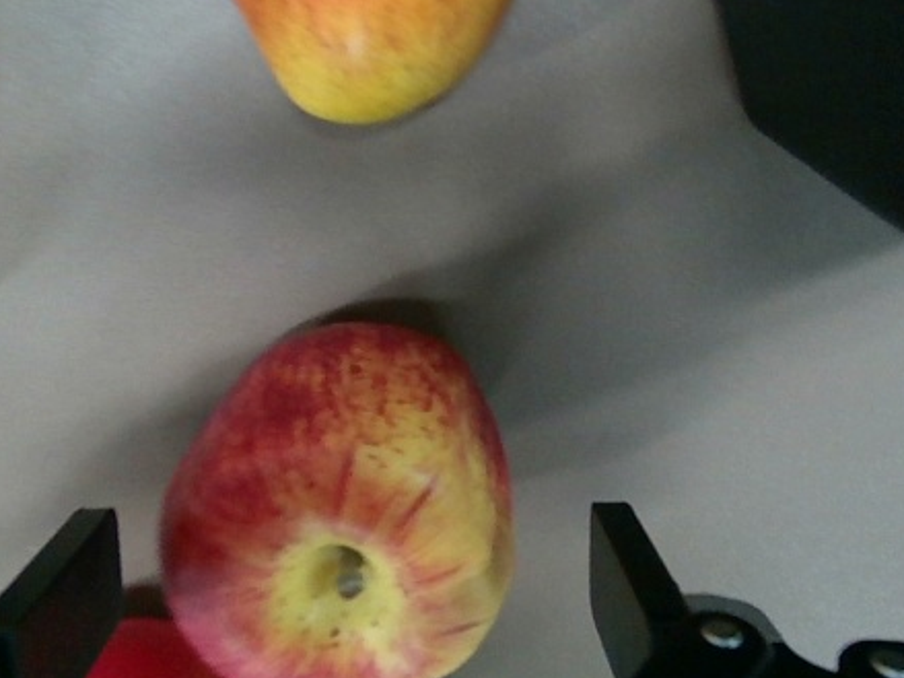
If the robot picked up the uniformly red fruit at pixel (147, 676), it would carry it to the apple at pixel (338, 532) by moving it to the right in the frame.
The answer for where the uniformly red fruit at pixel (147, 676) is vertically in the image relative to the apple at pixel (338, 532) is down.
